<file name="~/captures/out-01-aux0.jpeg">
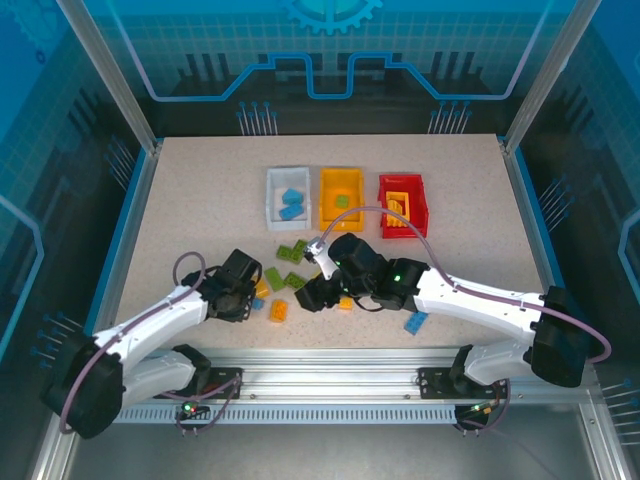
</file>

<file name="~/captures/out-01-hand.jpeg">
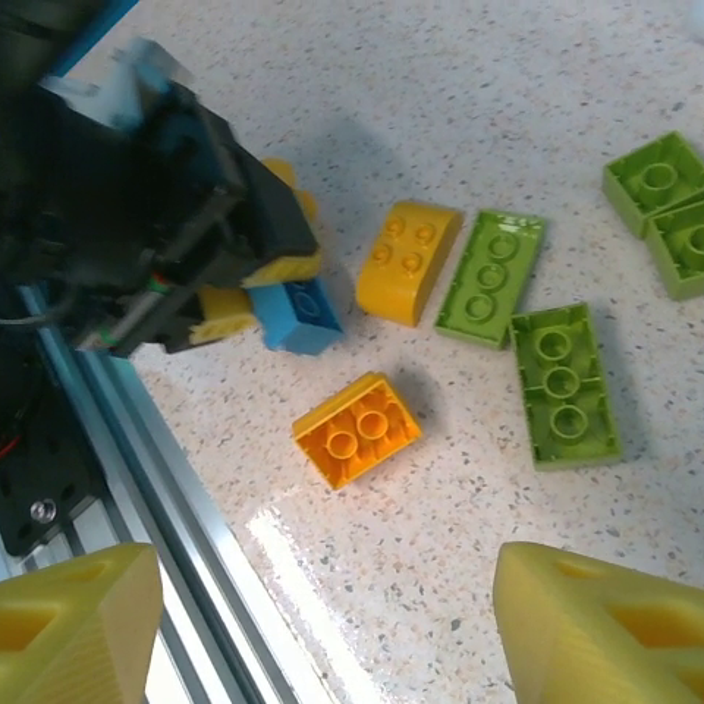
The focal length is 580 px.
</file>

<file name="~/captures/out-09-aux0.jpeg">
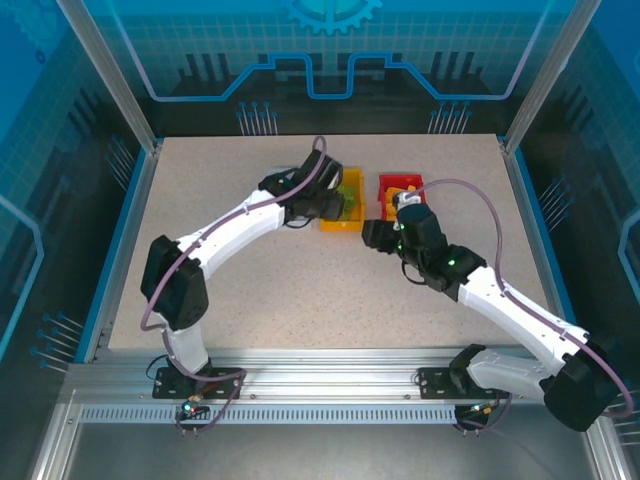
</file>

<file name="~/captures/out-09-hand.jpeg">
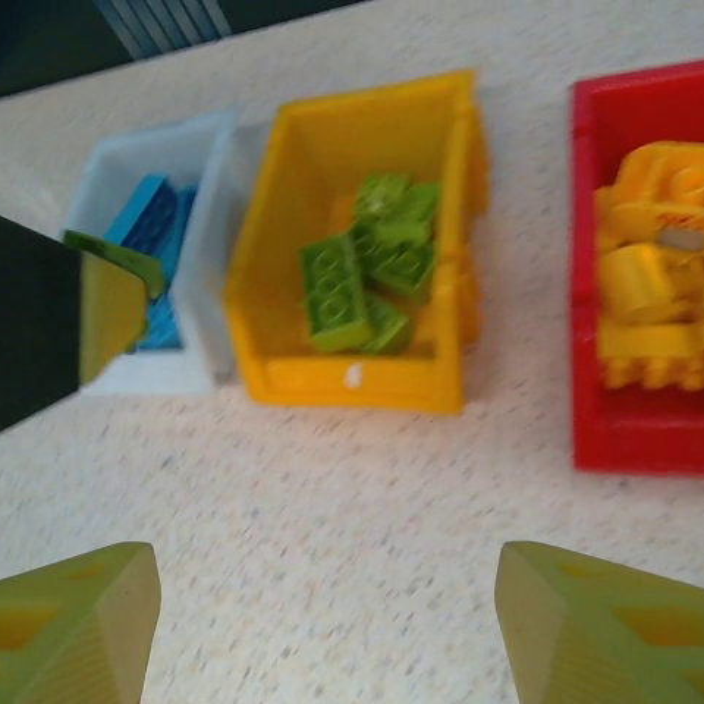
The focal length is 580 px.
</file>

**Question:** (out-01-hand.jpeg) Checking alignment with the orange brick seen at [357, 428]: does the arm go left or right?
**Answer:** Right

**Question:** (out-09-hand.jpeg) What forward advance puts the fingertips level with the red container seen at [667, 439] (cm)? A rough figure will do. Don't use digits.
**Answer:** Twelve centimetres

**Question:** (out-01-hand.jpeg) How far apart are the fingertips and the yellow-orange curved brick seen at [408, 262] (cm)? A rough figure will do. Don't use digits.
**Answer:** Twenty centimetres

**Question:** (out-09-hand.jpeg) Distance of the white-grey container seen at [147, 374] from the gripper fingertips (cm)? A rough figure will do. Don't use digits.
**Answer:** Twenty-eight centimetres

